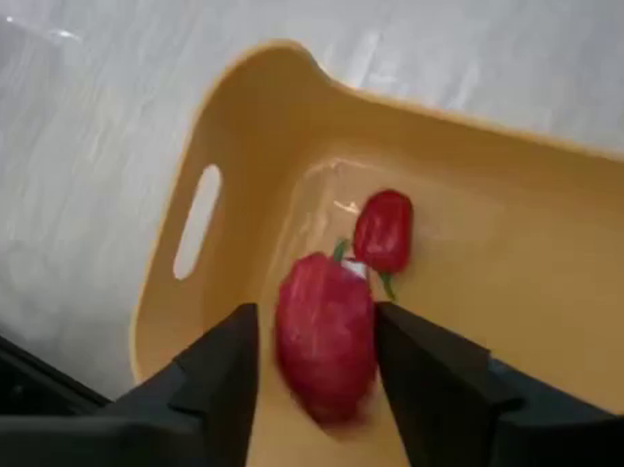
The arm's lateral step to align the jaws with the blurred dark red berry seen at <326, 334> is 0.3 centimeters right.
